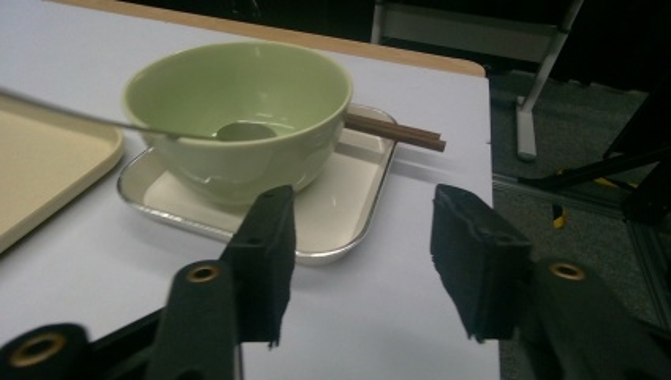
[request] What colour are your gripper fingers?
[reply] Your gripper fingers are black.
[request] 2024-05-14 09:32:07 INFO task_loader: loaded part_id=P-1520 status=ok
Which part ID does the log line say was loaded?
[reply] P-1520
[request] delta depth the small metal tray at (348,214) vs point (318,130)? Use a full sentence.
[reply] With point (318,130) set to zero depth, the small metal tray at (348,214) sits at 4.8 cm.
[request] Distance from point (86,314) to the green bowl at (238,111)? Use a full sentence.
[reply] The vector from the green bowl at (238,111) to point (86,314) has a length of 15.2 cm.
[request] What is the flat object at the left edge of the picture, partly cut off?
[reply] A beige tray
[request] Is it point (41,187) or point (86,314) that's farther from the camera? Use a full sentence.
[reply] From the camera's viewpoint, the farther of point (41,187) and point (86,314) is point (41,187).
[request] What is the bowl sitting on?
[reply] A tray with a silver rim
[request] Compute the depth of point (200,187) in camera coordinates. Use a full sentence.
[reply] In this image, the depth of point (200,187) is roughly 18.0 cm.
